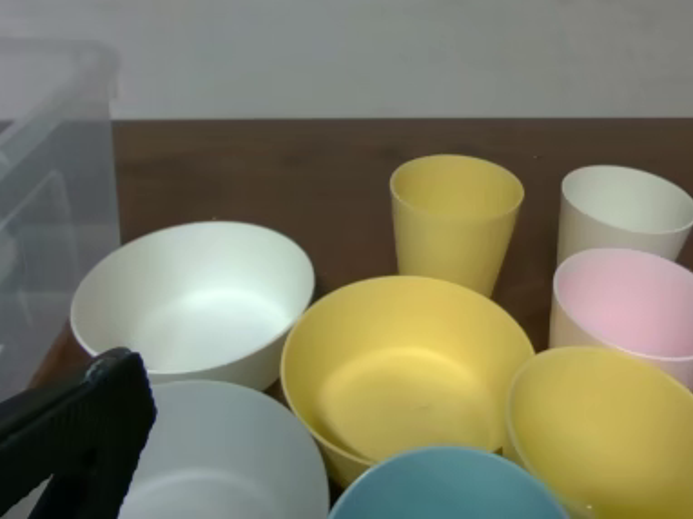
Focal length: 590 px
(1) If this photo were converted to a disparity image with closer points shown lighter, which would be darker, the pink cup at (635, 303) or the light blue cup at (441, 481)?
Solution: the pink cup
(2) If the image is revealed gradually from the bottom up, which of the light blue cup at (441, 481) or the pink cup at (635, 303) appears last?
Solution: the pink cup
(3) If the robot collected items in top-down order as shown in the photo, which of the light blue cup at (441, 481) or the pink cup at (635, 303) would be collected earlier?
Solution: the pink cup
